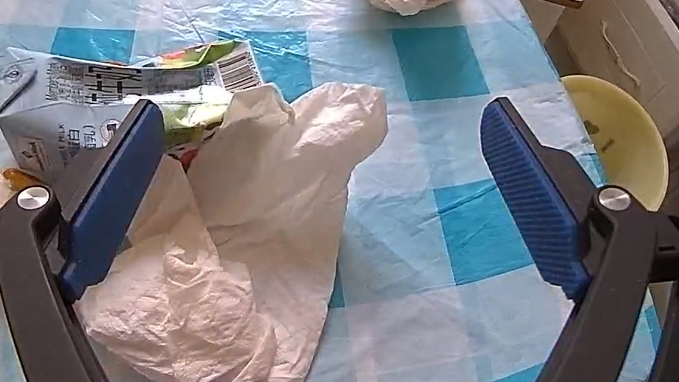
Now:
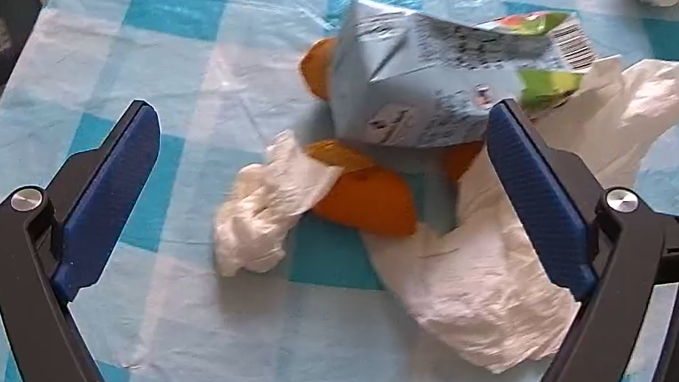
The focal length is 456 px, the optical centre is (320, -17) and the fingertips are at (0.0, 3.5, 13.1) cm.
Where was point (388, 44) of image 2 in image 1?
[14, 86]
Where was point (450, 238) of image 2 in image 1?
[119, 259]
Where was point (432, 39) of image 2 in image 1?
[64, 80]
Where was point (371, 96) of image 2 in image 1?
[6, 130]
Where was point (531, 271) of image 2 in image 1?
[186, 298]
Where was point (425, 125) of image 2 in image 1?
[59, 156]
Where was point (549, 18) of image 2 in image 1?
[214, 49]
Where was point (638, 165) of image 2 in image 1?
[346, 193]
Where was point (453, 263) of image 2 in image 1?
[116, 282]
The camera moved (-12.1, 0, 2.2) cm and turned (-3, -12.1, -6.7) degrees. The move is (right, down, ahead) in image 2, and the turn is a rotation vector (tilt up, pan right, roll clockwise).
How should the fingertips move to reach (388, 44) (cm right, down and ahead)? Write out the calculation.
In image 1: (14, 86)
Lens distortion: too large to triangulate
Depth by eye ≈ 16.0 cm
Right of the camera = (x - centre x) * depth / focal length = (388 - 320) * 16.0 / 456 = 2.4 cm
Down from the camera = (y - centre y) * depth / focal length = (44 - (-17)) * 16.0 / 456 = 2.1 cm
Offset = (right, down, depth) - fingertips = (2.4, 2.1, 16.0) - (0.0, 3.5, 13.1) = (2.4, -1.4, 2.9) cm
Between the fingers? no
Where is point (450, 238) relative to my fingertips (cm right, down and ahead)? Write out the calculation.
In image 1: (119, 259)
Lens distortion: too large to triangulate
Depth by eye ≈ 16.2 cm
Right of the camera ≈ 5.4 cm
Down from the camera ≈ 10.6 cm
Offset = (right, down, depth) - fingertips = (5.4, 10.6, 16.2) - (0.0, 3.5, 13.1) = (5.4, 7.1, 3.1) cm
Between the fingers? no
